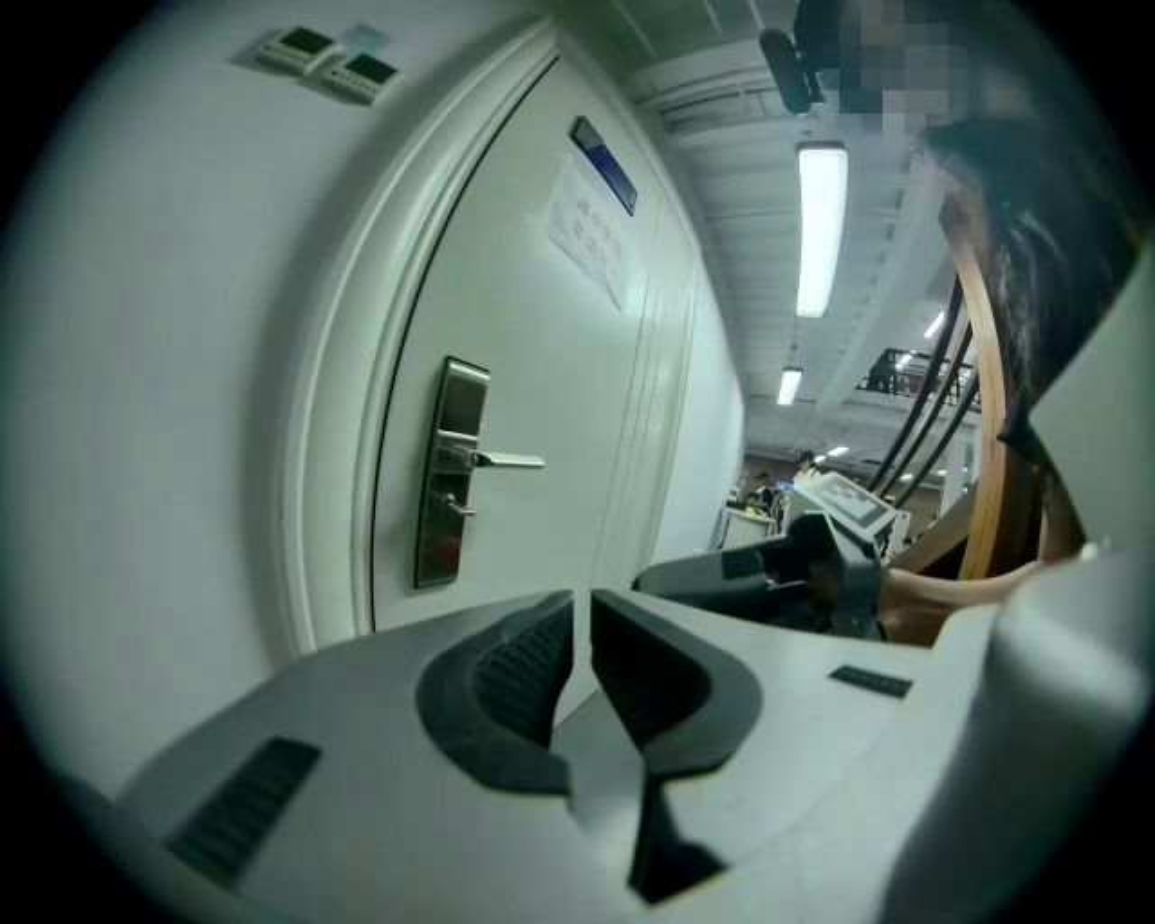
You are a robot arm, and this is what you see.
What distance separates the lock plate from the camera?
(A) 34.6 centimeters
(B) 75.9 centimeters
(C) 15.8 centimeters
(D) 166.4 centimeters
(A) 34.6 centimeters
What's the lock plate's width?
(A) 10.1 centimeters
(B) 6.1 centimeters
(B) 6.1 centimeters
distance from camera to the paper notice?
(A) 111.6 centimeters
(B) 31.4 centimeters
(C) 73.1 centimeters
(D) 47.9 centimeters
(D) 47.9 centimeters
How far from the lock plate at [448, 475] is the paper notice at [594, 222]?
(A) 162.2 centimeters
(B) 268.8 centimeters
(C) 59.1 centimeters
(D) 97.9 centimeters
(C) 59.1 centimeters
